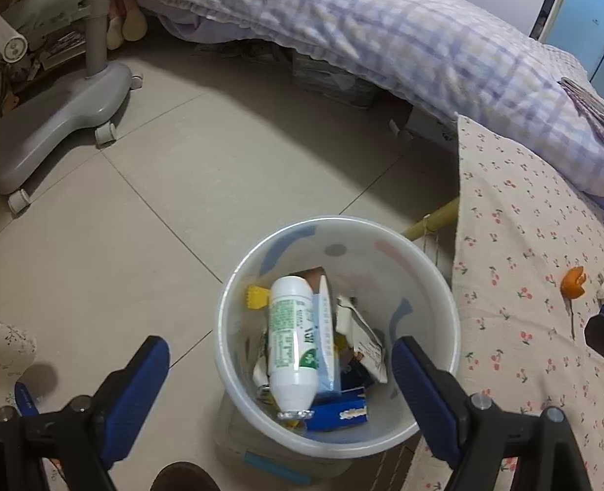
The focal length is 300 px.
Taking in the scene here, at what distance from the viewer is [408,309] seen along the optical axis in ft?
0.892

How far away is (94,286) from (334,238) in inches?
18.98

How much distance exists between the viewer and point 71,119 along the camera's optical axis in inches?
23.19

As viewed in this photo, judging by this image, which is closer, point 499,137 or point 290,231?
point 290,231

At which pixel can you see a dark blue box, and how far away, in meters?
[340, 415], 0.233 meters

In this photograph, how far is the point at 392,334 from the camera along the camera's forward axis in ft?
1.016

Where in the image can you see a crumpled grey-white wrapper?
(360, 338)

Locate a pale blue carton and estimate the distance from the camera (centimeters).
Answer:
[324,338], 25.1 centimeters

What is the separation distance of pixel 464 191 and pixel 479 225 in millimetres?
48

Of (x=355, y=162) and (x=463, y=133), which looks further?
(x=355, y=162)

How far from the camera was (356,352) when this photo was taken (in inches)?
10.40

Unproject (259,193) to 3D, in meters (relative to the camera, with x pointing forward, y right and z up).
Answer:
(0.645, -0.092, 0.112)

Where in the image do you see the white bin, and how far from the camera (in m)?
(433, 274), 0.231 m

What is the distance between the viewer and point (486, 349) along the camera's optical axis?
0.658 ft

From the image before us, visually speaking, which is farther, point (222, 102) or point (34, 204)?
point (222, 102)

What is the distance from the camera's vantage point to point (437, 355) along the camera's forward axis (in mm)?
210

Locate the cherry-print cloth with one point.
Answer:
(526,294)

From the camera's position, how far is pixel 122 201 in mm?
585

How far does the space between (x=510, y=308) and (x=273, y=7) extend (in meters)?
0.754

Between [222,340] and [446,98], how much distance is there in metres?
0.534

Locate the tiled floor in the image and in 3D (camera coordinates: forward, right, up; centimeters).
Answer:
[144, 225], at (56.4, -32.4, 4.5)

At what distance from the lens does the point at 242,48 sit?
3.176ft

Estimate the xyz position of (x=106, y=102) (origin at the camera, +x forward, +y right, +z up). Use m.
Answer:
(0.642, -0.532, 0.410)
